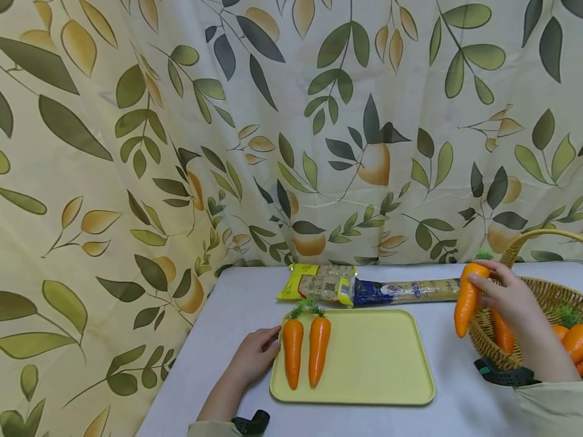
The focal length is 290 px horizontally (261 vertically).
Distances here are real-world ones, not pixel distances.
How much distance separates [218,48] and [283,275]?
64.0 cm

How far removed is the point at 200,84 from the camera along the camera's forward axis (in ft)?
1.959

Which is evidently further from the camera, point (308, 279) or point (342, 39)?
point (308, 279)

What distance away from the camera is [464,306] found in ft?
1.548

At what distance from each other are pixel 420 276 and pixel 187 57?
755 millimetres

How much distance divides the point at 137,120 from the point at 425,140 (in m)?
0.566

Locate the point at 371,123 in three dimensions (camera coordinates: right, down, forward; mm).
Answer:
(172, -225, 615)

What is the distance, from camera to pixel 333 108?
0.594 m

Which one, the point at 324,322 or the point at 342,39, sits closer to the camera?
the point at 342,39

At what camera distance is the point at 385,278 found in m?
0.736

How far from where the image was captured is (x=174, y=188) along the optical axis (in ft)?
2.080

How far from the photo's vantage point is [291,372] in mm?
567

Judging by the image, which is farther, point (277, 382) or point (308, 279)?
point (308, 279)

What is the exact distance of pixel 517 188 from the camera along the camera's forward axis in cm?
63.7

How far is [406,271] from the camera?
0.769 metres

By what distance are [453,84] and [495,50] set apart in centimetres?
8.1

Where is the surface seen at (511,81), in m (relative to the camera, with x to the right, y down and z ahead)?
(0.404, -0.281, 0.512)

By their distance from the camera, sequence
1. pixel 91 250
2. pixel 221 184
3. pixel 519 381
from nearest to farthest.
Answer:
pixel 519 381
pixel 91 250
pixel 221 184

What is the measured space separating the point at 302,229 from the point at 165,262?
0.349 meters

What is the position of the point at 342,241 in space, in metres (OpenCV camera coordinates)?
(0.141, 0.070, 0.792)

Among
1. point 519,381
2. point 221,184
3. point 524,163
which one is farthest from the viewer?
point 221,184

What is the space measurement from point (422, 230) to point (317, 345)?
1.312 feet

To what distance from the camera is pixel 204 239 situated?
764 millimetres
